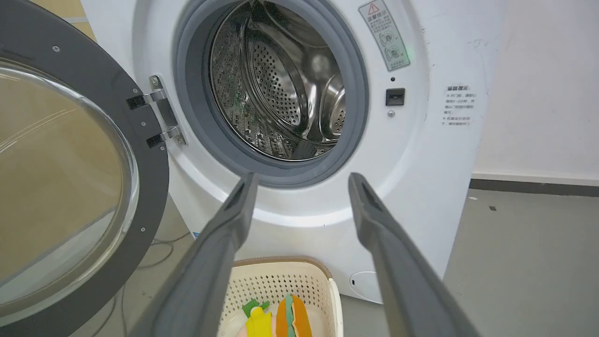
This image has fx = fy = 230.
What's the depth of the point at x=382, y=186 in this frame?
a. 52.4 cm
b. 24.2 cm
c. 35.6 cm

c

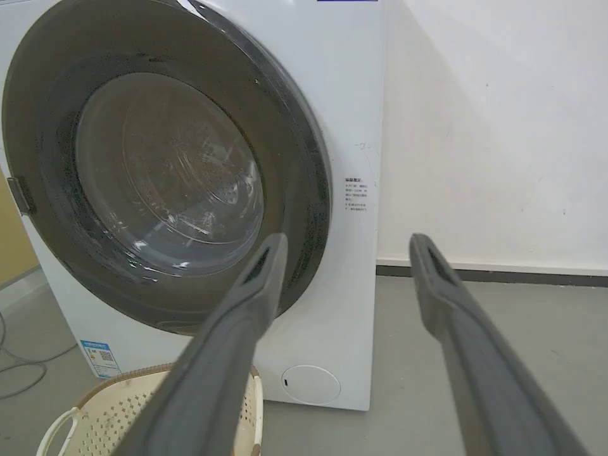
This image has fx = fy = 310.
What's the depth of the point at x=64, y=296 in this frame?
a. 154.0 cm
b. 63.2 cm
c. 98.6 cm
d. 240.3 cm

b

